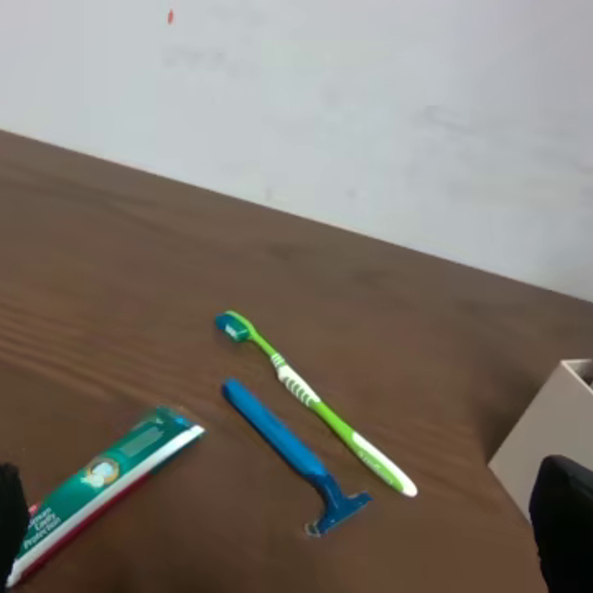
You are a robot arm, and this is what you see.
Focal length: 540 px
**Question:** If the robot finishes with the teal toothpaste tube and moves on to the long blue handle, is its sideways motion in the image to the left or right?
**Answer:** right

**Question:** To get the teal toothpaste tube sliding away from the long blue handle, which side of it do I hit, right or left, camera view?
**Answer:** right

